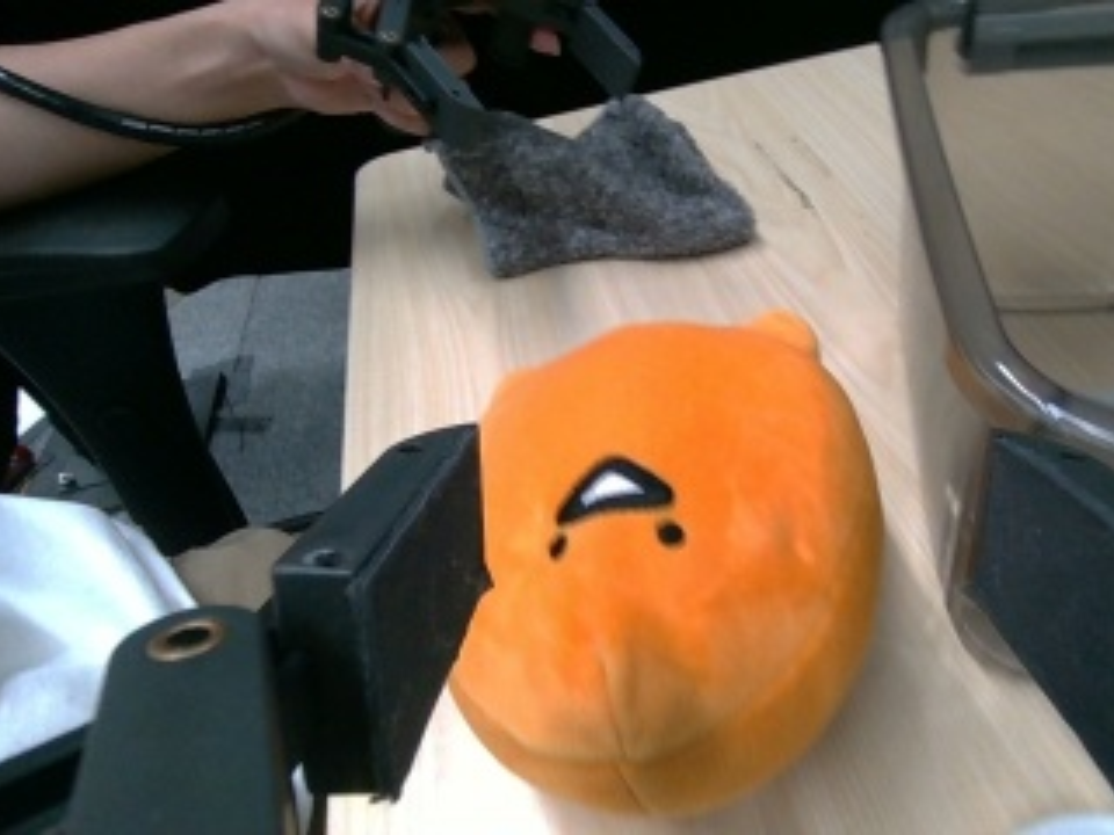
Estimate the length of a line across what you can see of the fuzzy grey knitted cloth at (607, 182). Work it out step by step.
Real size ≈ 13.5 cm
Opposite edges: (464, 199), (713, 170)
Size in the image = √((713 - 464)² + (199 - 170)²) = 251 px
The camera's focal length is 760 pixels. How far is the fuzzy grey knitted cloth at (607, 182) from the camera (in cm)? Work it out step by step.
Depth = focal length · real size / size in the image = 760 · 13.5 / 251 = 40.9 cm
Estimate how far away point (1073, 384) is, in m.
0.314
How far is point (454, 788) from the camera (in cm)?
22.8
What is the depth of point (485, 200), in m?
0.405
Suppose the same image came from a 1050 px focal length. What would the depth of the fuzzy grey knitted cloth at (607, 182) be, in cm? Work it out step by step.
Depth = focal length · real size / size in the image = 1050 · 13.5 / 251 = 56.5 cm
